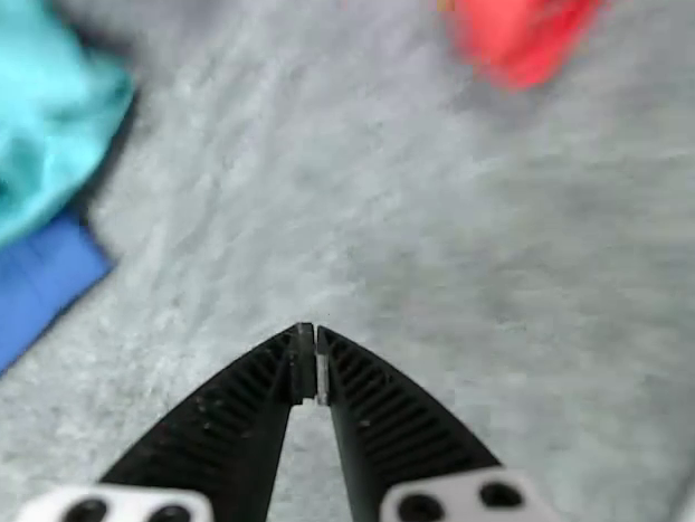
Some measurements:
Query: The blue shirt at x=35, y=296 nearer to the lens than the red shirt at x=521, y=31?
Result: no
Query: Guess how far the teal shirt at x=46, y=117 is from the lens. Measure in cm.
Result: Looks like 12.6 centimetres.
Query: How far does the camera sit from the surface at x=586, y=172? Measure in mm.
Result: Close to 140 millimetres.
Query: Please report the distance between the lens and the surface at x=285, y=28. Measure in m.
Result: It's 0.129 metres away.
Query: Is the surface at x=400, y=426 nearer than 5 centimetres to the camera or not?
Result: no
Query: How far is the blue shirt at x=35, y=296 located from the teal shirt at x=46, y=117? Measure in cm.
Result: Just about 4.9 centimetres.
